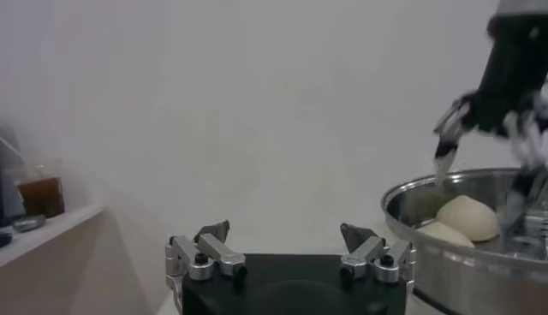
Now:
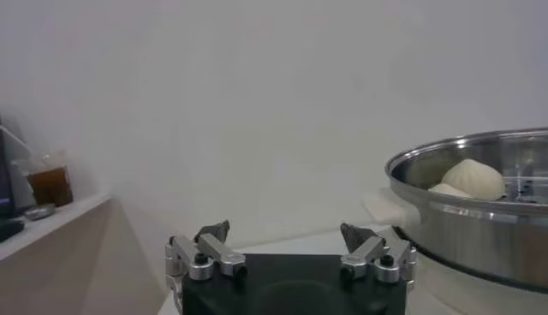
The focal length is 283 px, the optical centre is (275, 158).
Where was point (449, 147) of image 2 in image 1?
[444, 181]
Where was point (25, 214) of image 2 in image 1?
[13, 225]
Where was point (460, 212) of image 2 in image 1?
[452, 258]
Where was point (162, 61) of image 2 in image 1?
[164, 77]
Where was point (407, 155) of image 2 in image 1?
[402, 188]
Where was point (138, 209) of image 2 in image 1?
[130, 223]
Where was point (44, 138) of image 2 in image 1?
[40, 146]
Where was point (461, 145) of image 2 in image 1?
[456, 179]
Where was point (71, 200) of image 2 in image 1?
[62, 211]
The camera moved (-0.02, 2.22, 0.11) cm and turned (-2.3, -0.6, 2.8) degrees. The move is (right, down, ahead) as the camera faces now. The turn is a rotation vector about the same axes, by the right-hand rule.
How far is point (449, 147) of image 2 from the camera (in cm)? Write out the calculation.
Match in image 1: (444, 181)
Lens distortion: small
Corrected for the turn = (444, 181) rotated by (2.3, 0.6, -2.8) degrees = (448, 161)
Shift in y = 161 − 147 = 14 px
Pixels from centre = 161 − 158 = 3 px
Depth = (focal length × move down − pixels from centre × move ahead) / shift = (283 × 2.22 − 3 × 0.11) / 14 = (628.26 − 0.33) / 14 = 627.93 / 14 = 44.9 cm
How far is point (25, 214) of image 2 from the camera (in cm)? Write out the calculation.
Match in image 1: (13, 225)
Lens distortion: small
Corrected for the turn = (13, 225) rotated by (2.3, 0.6, -2.8) degrees = (24, 225)
Shift in y = 225 − 214 = 11 px
Pixels from centre = 225 − 158 = 67 px
Depth = (focal length × move down − pixels from centre × move ahead) / shift = (283 × 2.22 − 67 × 0.11) / 11 = (628.26 − 7.37) / 11 = 620.89 / 11 = 56.4 cm
